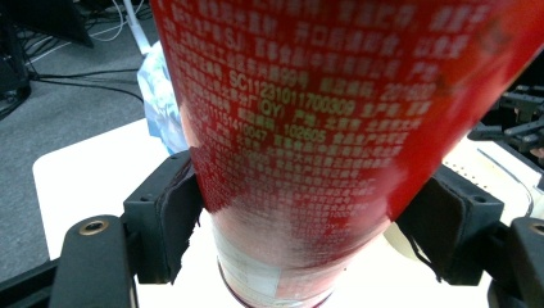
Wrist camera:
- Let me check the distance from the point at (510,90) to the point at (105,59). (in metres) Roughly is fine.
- 1.86 metres.
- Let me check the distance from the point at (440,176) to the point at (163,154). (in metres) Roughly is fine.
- 0.50 metres.
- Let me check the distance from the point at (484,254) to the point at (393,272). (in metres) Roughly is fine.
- 0.39 metres.
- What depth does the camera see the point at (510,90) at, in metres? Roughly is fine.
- 0.45 metres.
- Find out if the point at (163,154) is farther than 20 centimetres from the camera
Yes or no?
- Yes.
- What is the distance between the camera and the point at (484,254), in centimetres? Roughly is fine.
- 7 centimetres.
